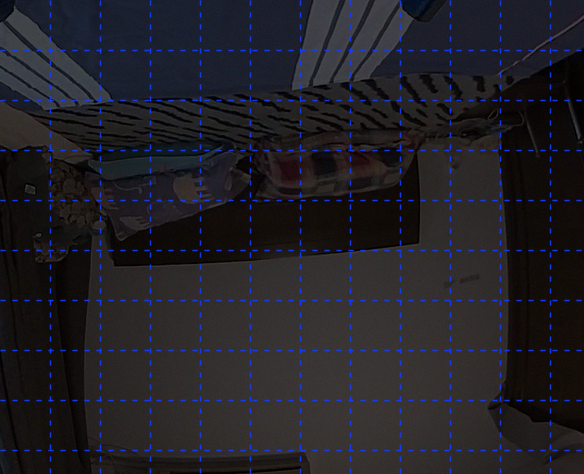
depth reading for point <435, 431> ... 2.41 m.
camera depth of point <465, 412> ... 2.43 m.
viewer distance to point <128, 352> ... 2.20 m.
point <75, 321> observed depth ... 2.08 m.
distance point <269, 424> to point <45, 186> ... 1.56 m.
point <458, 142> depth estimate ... 2.33 m.
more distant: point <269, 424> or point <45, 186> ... Point <269, 424>.
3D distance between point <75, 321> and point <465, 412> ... 2.10 m.
